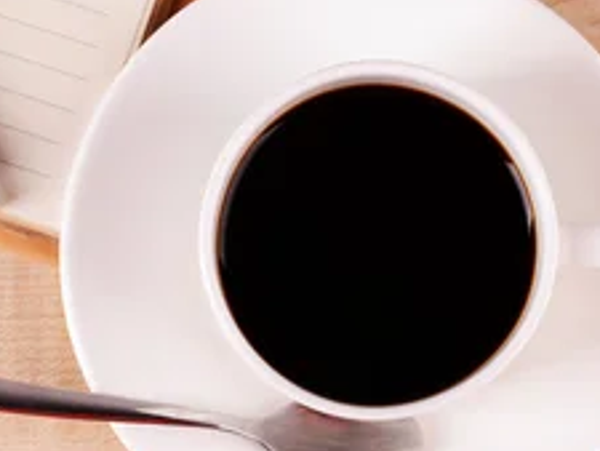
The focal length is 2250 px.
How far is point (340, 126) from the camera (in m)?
0.519
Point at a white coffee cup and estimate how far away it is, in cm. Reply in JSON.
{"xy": [540, 201], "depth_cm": 50.4}
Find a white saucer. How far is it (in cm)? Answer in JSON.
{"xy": [174, 316], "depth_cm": 54.6}
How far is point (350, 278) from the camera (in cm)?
52.4
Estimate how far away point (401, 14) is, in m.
0.542
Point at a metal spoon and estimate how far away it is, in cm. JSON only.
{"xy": [276, 430], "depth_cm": 54.0}
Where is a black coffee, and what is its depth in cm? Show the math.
Location: (377, 244)
Edge pixels: (361, 404), (390, 86)
Size in pixels = sqrt((390 - 361)**2 + (404 - 86)**2) = 319 px
Actual size ~ 7.4 cm
Distance = focal length * actual size / size in pixels = 2250 * 7.4 / 319 = 52.2 cm
